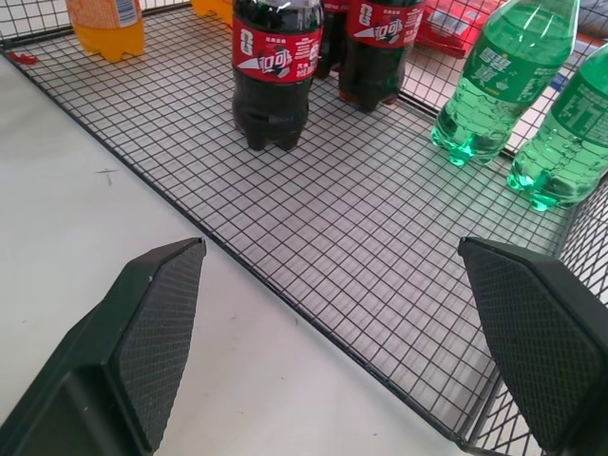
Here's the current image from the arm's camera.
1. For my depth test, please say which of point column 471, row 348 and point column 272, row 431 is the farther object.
Point column 471, row 348
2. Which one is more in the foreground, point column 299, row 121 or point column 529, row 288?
Point column 529, row 288
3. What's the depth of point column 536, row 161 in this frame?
About 290 mm
